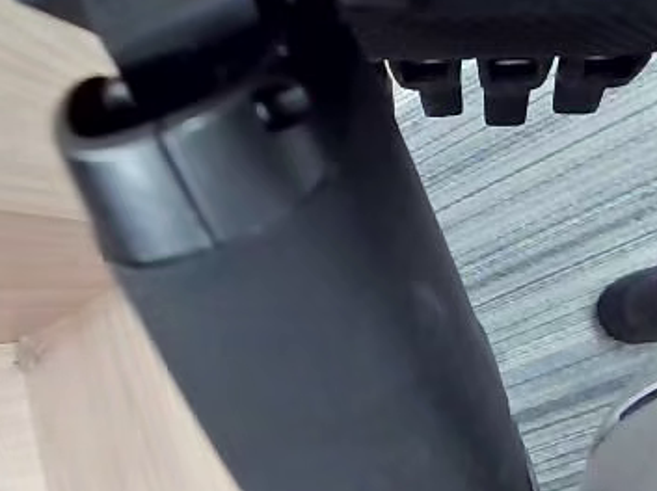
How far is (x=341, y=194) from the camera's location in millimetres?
52

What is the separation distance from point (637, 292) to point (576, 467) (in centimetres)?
19.2

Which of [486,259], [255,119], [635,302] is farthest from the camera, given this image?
[486,259]

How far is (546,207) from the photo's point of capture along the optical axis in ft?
1.888

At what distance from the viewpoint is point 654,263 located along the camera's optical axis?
522 millimetres

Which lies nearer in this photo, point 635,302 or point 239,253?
point 239,253

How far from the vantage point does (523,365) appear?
58.6 cm

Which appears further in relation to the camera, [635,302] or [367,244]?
[635,302]

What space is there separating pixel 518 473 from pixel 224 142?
57mm

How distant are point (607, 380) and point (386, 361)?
0.571 meters

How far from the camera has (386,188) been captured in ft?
0.182

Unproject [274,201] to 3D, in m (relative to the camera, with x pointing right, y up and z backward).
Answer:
(-0.004, 0.004, -0.049)

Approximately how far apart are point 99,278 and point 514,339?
1.532 ft

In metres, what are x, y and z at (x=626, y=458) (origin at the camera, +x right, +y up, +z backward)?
(0.063, -0.045, -0.115)

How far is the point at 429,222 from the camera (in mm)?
62

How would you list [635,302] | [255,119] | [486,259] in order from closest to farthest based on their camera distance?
1. [255,119]
2. [635,302]
3. [486,259]

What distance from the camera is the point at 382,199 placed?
0.055 meters

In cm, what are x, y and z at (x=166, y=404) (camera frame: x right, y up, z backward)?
(-18.0, -17.9, -70.0)

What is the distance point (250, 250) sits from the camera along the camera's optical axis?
0.167 feet

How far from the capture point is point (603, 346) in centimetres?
54.5

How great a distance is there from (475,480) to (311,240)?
37 mm

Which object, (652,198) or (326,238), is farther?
(652,198)

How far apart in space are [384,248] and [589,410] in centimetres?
58.4
